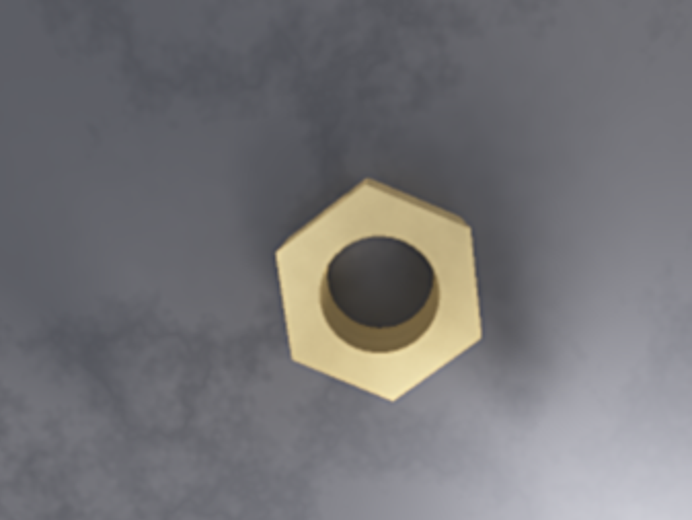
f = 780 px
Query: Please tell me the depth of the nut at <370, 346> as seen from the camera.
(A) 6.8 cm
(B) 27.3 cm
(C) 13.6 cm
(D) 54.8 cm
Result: C
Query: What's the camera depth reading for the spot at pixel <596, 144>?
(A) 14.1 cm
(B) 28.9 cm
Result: A
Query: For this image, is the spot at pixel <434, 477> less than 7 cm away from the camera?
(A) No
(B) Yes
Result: A
